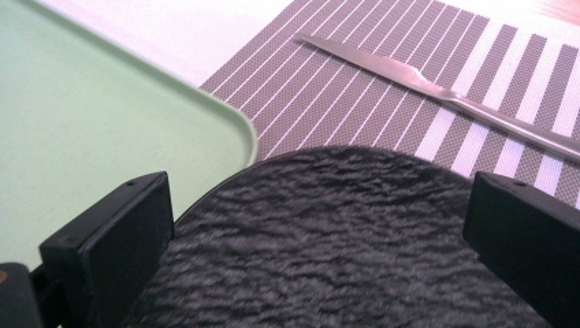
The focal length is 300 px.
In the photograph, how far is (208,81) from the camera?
21.9 cm

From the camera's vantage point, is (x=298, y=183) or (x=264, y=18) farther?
(x=264, y=18)

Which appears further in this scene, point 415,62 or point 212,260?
point 415,62

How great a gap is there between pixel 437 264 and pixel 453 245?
0.013m

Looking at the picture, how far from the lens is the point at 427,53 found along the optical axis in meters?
0.231

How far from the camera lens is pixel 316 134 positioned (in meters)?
0.195

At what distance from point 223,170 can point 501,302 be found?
0.154 metres

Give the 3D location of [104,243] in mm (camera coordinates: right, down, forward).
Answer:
(-37, 16, 60)

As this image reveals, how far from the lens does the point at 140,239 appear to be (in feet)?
0.241

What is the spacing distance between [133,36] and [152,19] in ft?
0.079

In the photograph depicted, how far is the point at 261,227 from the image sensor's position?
147 millimetres

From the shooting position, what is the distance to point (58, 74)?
0.221 meters

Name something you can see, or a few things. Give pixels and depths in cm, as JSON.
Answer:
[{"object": "dark textured plate", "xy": [342, 239], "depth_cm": 14.7}]

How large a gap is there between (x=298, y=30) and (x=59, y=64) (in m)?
0.189

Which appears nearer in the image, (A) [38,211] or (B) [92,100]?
(A) [38,211]

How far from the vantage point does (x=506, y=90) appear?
213 mm

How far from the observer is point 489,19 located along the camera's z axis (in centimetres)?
25.0

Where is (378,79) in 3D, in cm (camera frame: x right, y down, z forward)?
(6.6, -6.3, 21.9)
